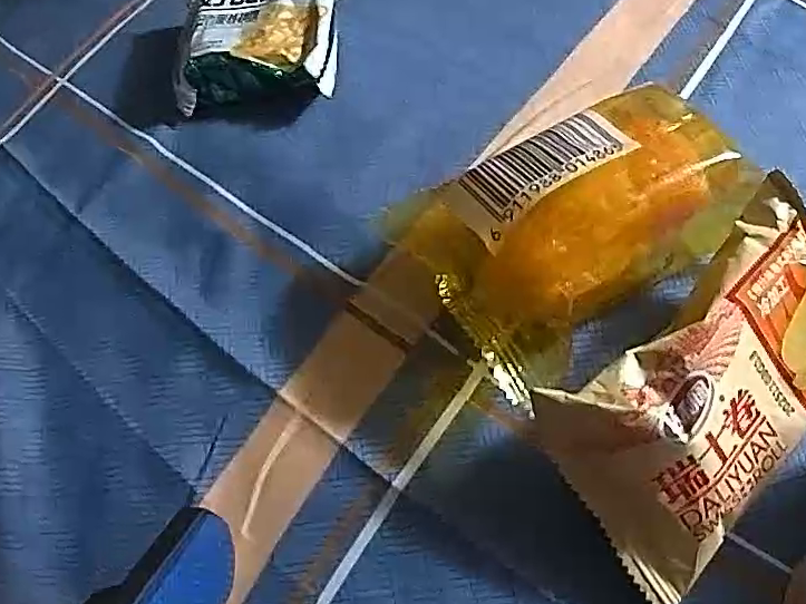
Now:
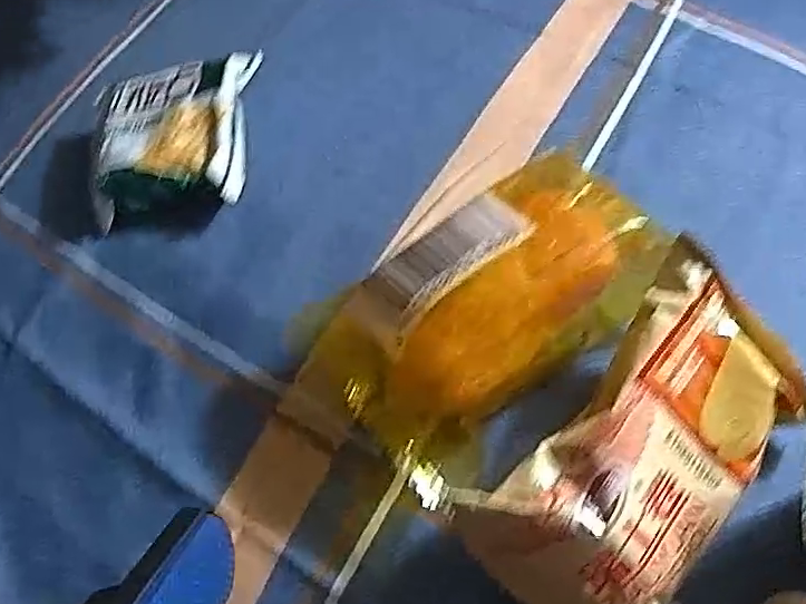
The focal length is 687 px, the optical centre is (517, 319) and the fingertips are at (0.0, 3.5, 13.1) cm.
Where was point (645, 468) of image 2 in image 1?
[727, 384]
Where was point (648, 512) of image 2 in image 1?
[727, 426]
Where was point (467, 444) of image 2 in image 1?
[551, 347]
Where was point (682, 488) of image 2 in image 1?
[759, 410]
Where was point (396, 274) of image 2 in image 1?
[497, 172]
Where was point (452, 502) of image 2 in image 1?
[534, 398]
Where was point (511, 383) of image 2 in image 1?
[600, 293]
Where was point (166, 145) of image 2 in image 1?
[262, 38]
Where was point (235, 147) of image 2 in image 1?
[331, 49]
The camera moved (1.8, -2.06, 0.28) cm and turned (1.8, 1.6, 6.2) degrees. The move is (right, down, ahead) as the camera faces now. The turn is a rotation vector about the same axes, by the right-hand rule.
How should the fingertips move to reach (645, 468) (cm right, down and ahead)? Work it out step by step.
Match in image 1: (727, 384)
Lens distortion: small
With the camera's turn undone = (727, 384) rotated by (-1.8, -1.6, -6.2) degrees = (714, 383)
Disparity in y = 383 − 468 = -85 px
Pixels from centre = 383 − 319 = 64 px
Depth = (focal length × move down − pixels from centre × move ahead) ÷ disparity = (687 × (-2.06) − 64 × 0.28) ÷ (-85) = (-1415.22 − 17.92) ÷ (-85) = -1433.14 ÷ (-85) = 16.9 cm
Right of the camera = (x − centre x) × depth ÷ focal length = (645 − 517) × 16.9 ÷ 687 = 3.1 cm
Down from the camera = (y − centre y) × depth ÷ focal length = (468 − 319) × 16.9 ÷ 687 = 3.7 cm
Offset = (right, down, depth) − fingertips = (3.1, 3.7, 16.9) − (0.0, 3.5, 13.1) = (3.1, 0.2, 3.8) cm
Between the fingers? no
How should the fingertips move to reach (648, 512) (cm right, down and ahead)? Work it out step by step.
Match in image 1: (727, 426)
Lens distortion: small
With the camera's turn undone = (727, 426) rotated by (-1.8, -1.6, -6.2) degrees = (719, 425)
Disparity in y = 425 − 512 = -87 px
Pixels from centre = 425 − 319 = 106 px
Depth = (focal length × move down − pixels from centre × move ahead) ÷ disparity = (687 × (-2.06) − 106 × 0.28) ÷ (-87) = (-1415.22 − 29.68) ÷ (-87) = -1444.9 ÷ (-87) = 16.6 cm
Right of the camera ≈ 3.3 cm
Down from the camera ≈ 4.9 cm
Offset = (right, down, depth) − fingertips = (3.3, 4.9, 16.6) − (0.0, 3.5, 13.1) = (3.3, 1.4, 3.5) cm
Between the fingers? no
